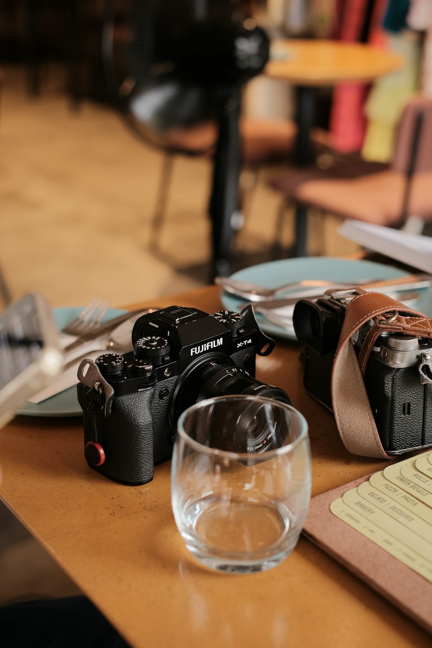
The drinking glass has a width of 0.076 m.
The width of the fujifilm camera seen at (171, 387) is 0.127 m.
For the fork seen at (274, 292) versus the fujifilm camera seen at (171, 387), the deeper object is the fork.
